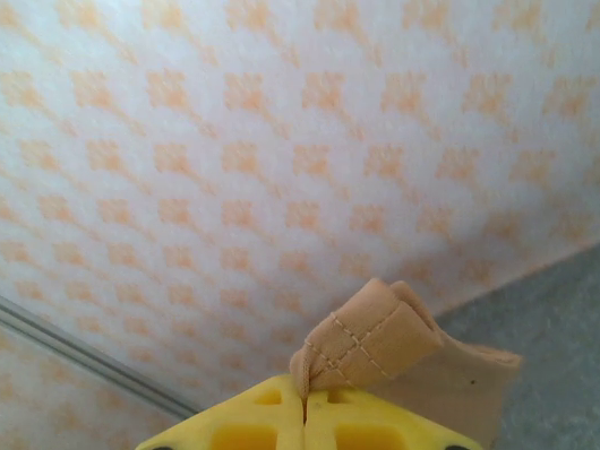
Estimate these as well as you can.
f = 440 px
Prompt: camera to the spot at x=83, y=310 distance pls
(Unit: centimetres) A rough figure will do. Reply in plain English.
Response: It's about 83 cm away.

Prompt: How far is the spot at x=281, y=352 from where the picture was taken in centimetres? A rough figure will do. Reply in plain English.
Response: The spot at x=281, y=352 sits about 85 cm away.

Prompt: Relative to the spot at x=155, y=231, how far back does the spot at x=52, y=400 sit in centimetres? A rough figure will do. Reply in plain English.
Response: That's about 13 cm.

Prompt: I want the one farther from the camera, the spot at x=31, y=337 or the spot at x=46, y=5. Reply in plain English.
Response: That's the spot at x=31, y=337.

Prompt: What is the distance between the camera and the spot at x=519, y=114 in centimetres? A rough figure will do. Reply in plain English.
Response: Depth: 52 cm.

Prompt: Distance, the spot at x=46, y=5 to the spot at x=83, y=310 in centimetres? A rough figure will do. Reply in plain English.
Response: I'd say 54 cm.

